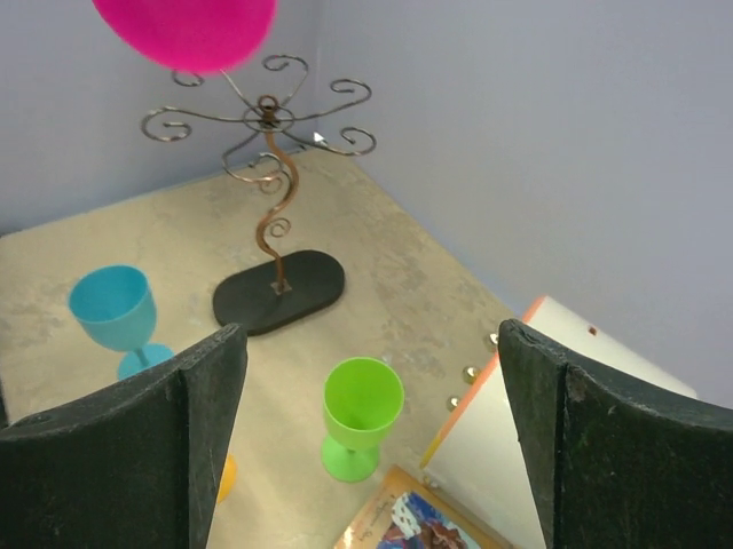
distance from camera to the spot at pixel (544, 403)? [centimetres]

The z-distance from the camera to the spot at pixel (544, 403) is 11.0 cm.

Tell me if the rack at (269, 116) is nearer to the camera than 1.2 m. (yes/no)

Yes.

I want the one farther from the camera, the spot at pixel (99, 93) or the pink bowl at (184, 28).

Of the pair the spot at pixel (99, 93) and the pink bowl at (184, 28), the one farther out is the spot at pixel (99, 93).

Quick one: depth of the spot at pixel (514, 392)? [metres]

Seen from the camera, the spot at pixel (514, 392) lies at a depth of 0.134 m.

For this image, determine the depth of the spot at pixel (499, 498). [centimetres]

The camera is separated from the spot at pixel (499, 498) by 41.1 cm.

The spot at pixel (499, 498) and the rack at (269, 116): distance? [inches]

The distance of the spot at pixel (499, 498) from the rack at (269, 116) is about 17.7 in.

